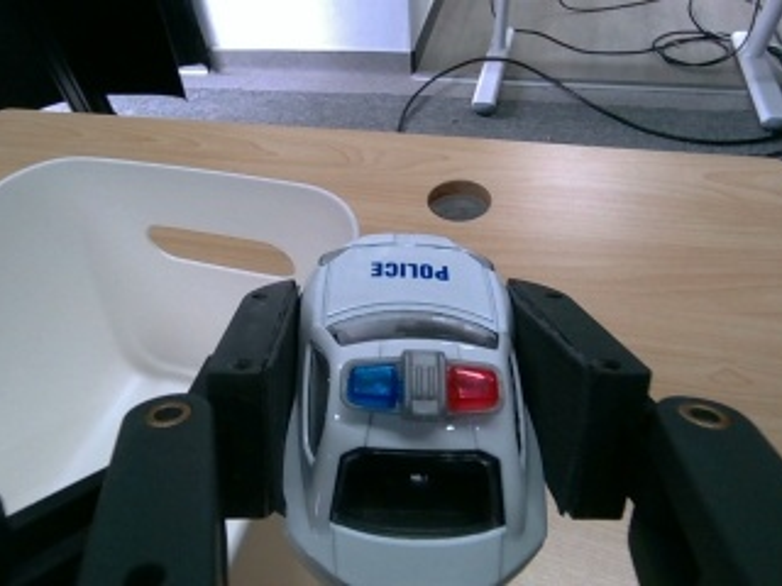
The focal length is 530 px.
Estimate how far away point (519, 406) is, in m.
0.08
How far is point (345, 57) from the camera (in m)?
1.80
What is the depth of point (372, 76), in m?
1.82
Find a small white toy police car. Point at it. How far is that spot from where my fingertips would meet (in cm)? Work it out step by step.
Where the fingertips would meet: at (397, 323), depth ≈ 11.2 cm
Small white toy police car: at (416, 477), depth ≈ 7.6 cm
Forward = object depth − fingertip depth = 7.6 − 11.2 = -3.6 cm
Right of the fingertips ≈ 0.0 cm
Down from the fingertips ≈ 2.0 cm
Straight-line distance = √(forward² + right² + down²) = √((-3.6)² + 0.0² + 2.0²) = 4.1 cm
